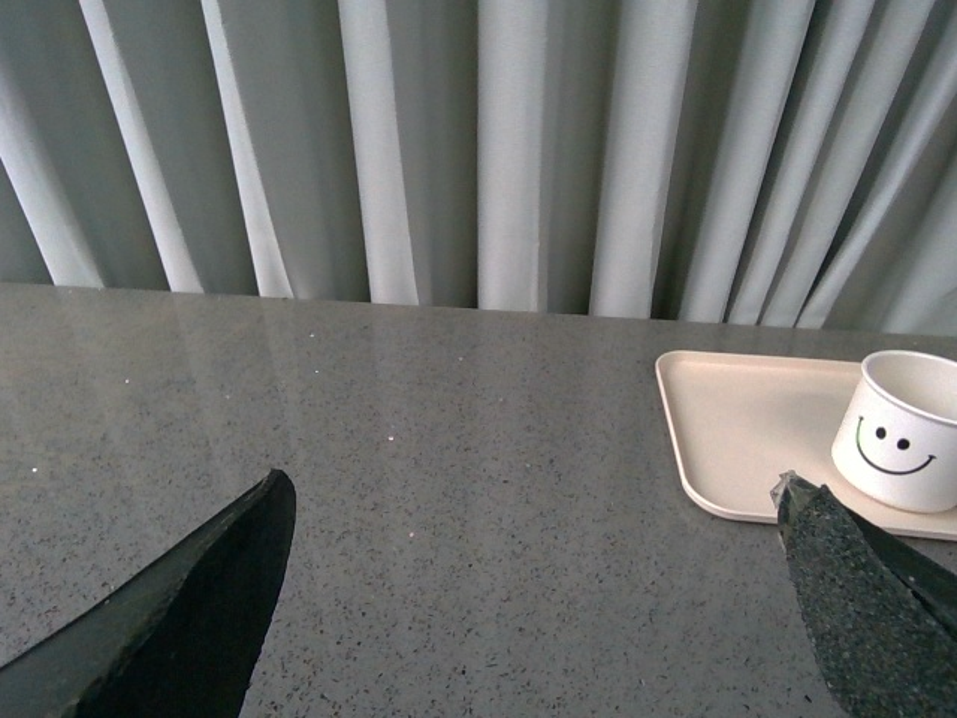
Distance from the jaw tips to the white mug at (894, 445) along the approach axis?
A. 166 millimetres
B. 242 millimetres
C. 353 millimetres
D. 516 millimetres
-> B. 242 millimetres
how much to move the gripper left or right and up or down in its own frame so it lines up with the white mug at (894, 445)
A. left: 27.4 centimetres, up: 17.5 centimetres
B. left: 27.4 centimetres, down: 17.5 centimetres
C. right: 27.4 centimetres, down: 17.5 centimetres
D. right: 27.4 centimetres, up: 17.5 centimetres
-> C. right: 27.4 centimetres, down: 17.5 centimetres
